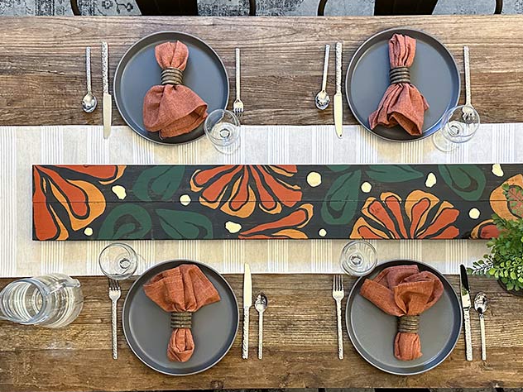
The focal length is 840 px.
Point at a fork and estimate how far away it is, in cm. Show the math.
Location: (338, 311)
Edge pixels: (337, 275), (341, 359)
Apparent size = sqrt((341 - 337)**2 + (359 - 275)**2) = 84 px
Real size ~ 19.8 cm
Distance from the camera = focal length * real size / apparent size = 840 * 19.8 / 84 = 198.0 cm
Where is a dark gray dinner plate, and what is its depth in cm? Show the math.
Location: (384, 327)
Edge pixels: (346, 326), (460, 328)
Apparent size = sqrt((460 - 346)**2 + (328 - 326)**2) = 114 px
Real size ~ 26.8 cm
Distance from the camera = focal length * real size / apparent size = 840 * 26.8 / 114 = 197.5 cm
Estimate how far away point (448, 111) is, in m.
1.99
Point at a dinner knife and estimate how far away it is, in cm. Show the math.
Location: (106, 93)
Edge pixels: (103, 40), (107, 138)
Apparent size = sqrt((107 - 103)**2 + (138 - 40)**2) = 98 px
Real size ~ 23.2 cm
Distance from the camera = focal length * real size / apparent size = 840 * 23.2 / 98 = 198.9 cm
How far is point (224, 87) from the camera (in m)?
2.00
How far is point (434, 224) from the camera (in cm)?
198.3
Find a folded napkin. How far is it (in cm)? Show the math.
Location: (400, 91)
Edge pixels: (400, 126), (401, 34)
Apparent size = sqrt((401 - 400)**2 + (126 - 34)**2) = 92 px
Real size ~ 21.3 cm
Distance from the camera = focal length * real size / apparent size = 840 * 21.3 / 92 = 194.5 cm
